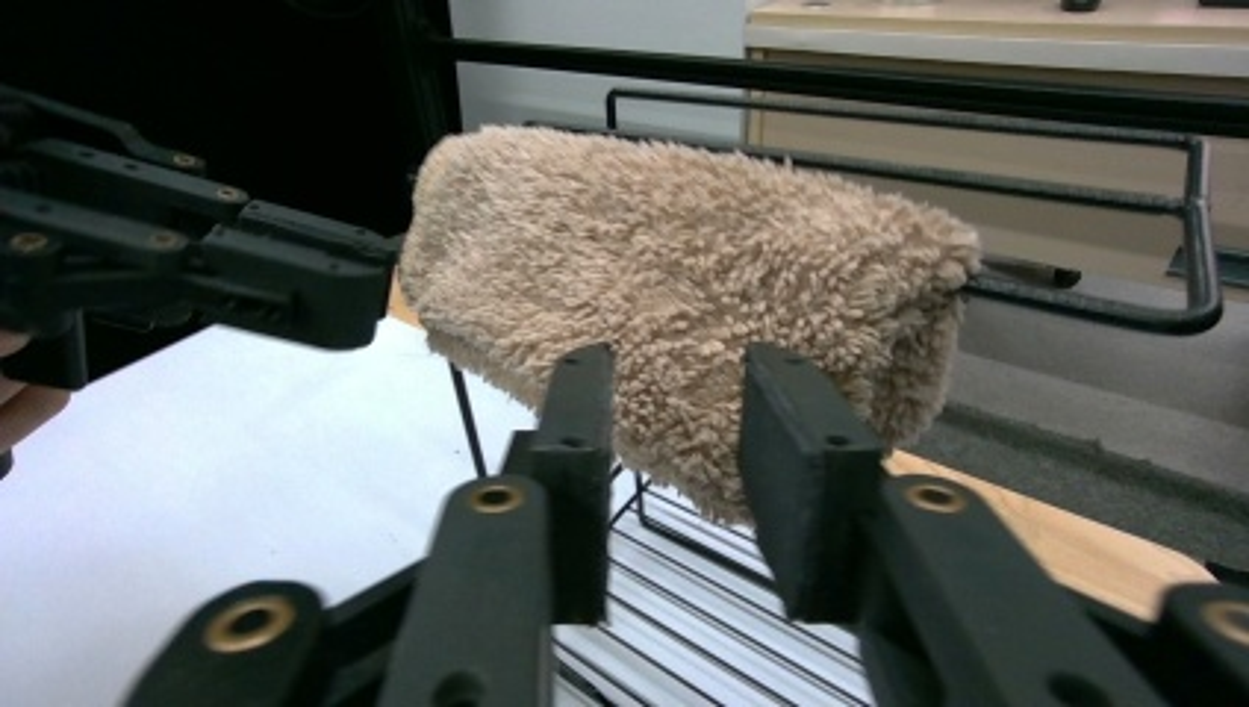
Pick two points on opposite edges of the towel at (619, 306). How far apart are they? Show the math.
Actual size ≈ 13.5 cm
Edges: (403, 250), (947, 392)
Size in pixels = sqrt((947 - 403)^2 + (392 - 250)^2) = 562 px
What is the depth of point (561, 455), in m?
0.072
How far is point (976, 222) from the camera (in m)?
1.254
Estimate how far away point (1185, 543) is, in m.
1.067
